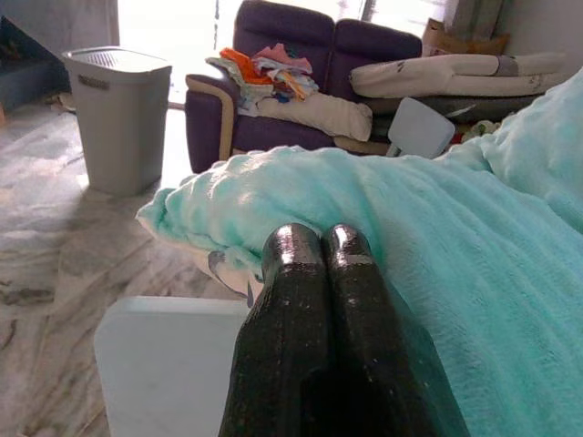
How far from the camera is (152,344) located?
318 mm

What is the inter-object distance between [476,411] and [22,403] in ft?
3.40

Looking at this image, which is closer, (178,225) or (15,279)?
(178,225)

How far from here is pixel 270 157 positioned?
0.14 metres

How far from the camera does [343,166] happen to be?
13.0cm

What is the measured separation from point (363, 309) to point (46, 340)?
3.650ft

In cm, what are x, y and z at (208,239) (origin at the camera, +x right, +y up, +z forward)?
(-3.1, -0.8, 13.0)

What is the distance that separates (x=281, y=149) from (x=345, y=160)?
0.082ft

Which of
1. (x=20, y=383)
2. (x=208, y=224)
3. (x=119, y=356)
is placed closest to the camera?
(x=208, y=224)

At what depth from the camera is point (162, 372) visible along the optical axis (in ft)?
1.08

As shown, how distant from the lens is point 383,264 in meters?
0.10

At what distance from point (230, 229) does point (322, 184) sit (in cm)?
3.3

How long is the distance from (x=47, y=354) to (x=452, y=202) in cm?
106.9

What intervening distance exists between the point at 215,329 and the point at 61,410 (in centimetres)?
73.8

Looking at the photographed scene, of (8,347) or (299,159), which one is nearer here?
(299,159)

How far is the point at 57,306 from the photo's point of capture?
1.01 metres

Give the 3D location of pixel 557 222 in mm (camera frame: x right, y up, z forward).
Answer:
(101, -2, 142)

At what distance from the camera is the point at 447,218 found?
0.396 feet

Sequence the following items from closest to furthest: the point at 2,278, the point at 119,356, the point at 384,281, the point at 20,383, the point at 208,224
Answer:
1. the point at 384,281
2. the point at 208,224
3. the point at 119,356
4. the point at 20,383
5. the point at 2,278

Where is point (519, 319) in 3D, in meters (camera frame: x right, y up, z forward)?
(0.059, -0.027, 0.096)

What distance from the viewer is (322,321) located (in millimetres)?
61

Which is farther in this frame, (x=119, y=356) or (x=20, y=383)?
(x=20, y=383)

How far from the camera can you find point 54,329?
0.95 meters
